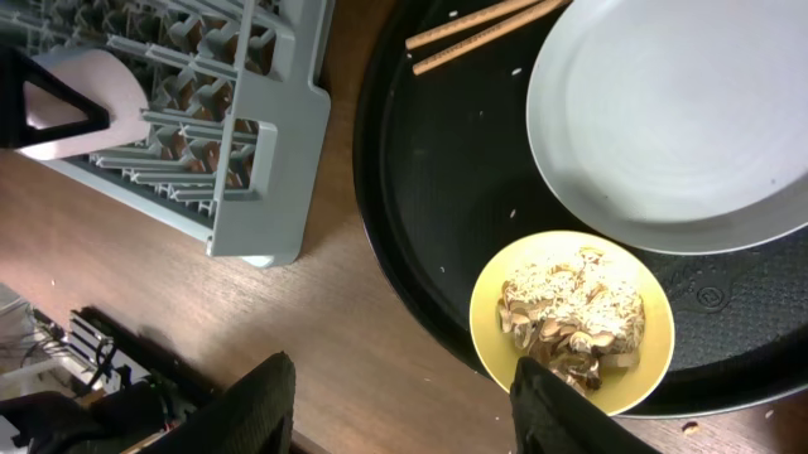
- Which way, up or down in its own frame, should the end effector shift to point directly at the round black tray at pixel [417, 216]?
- down
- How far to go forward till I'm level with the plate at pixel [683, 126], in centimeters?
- about 19.1 cm
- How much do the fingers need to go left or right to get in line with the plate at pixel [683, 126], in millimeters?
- right by 179 mm
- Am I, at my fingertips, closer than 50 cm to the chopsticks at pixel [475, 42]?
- yes
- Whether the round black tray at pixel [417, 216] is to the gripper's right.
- yes
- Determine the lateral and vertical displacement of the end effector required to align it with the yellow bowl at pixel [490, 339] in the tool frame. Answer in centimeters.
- right by 6.3 cm and down by 12.3 cm
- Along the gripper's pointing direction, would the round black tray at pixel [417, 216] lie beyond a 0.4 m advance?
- no
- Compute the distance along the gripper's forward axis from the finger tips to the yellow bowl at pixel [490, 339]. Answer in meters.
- about 0.159 m
